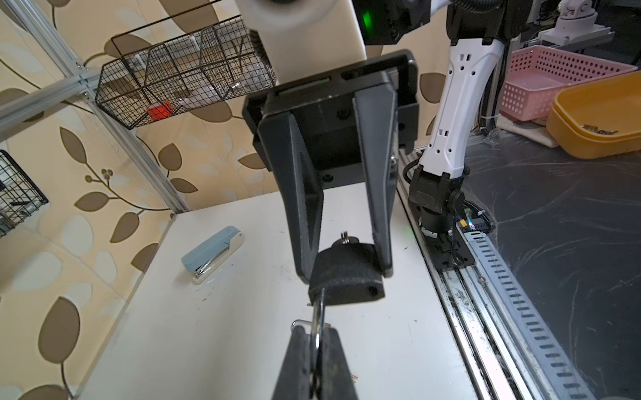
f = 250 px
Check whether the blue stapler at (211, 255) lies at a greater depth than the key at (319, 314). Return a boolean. True
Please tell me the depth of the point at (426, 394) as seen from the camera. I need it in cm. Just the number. 35.5
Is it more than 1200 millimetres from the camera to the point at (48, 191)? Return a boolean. False
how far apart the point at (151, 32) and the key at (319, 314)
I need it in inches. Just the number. 29.0
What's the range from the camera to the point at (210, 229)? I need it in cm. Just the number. 73.9
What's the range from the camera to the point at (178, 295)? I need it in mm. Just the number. 592
